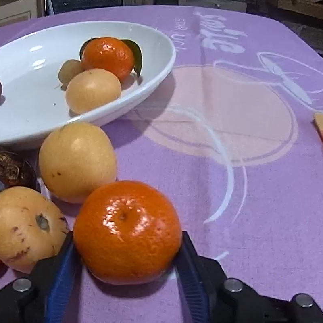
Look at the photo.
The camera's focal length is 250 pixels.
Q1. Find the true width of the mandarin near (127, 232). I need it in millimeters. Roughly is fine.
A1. Roughly 46 mm.

